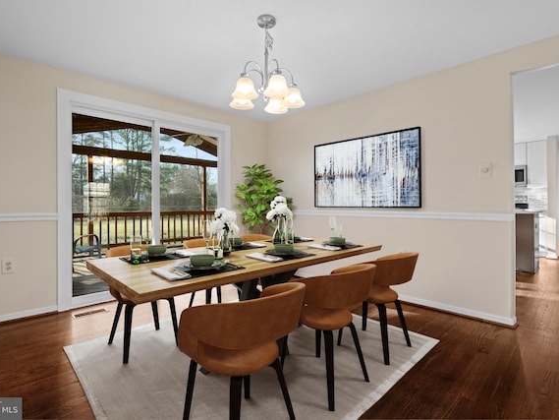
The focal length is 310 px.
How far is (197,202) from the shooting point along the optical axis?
433 centimetres

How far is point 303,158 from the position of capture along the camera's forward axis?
4.59 m

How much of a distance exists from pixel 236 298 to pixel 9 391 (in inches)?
82.6

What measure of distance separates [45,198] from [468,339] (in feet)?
13.3

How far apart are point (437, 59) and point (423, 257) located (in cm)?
199

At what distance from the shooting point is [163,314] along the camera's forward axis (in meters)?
3.01

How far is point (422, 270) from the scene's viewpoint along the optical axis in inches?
133

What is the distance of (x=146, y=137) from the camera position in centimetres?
380

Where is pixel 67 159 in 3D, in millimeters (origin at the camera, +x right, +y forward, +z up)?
(-2200, 3090, 519)

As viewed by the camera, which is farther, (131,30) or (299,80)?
(299,80)

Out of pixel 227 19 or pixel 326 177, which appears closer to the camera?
pixel 227 19

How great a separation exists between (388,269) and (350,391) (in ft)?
2.64

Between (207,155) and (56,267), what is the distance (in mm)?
2312

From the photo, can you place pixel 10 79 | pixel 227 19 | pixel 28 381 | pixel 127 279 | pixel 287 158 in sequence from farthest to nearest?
pixel 287 158, pixel 10 79, pixel 227 19, pixel 28 381, pixel 127 279

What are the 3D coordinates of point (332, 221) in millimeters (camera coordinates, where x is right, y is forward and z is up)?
(459, 2691, -103)

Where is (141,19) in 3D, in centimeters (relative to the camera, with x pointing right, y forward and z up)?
(-103, 225, 142)

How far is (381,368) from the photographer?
2.06 m

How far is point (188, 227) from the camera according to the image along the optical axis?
4220mm

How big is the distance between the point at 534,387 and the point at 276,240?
6.37ft

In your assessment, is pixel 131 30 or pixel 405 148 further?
pixel 405 148

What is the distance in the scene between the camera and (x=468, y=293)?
307 cm

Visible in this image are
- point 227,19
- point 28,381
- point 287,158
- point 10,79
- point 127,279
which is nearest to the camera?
point 127,279

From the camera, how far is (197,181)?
4.33 meters
